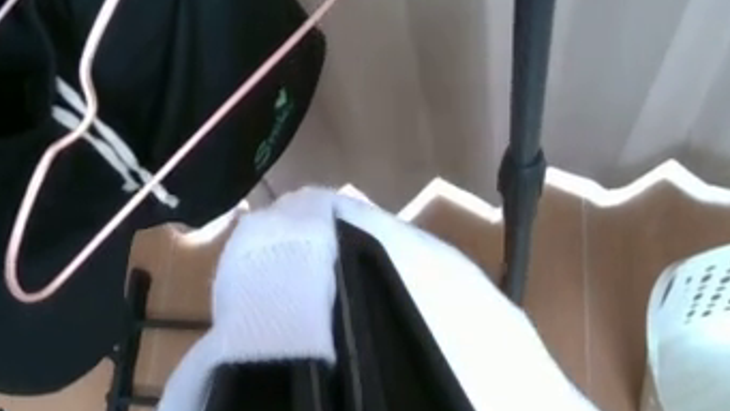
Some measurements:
Which has the larger depth value, pixel <373, 39> or pixel <583, 174>? Return JSON. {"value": "pixel <583, 174>"}
Please compare pixel <341, 165> and pixel <628, 13> and say which is nearer to the camera. Return JSON. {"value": "pixel <628, 13>"}
Tell me the distance between pixel <583, 174> and pixel <568, 283>. (Unit: m) Return JSON. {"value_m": 0.20}
What distance separates pixel <628, 13> from pixel <71, 399>, in m? Return JSON. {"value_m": 1.23}
camera to pixel <619, 200> distance pls
(Unit: m) Return JSON. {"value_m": 1.39}
how about pixel <568, 283>, is it farther than 0.9 m from the camera
Return JSON. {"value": true}
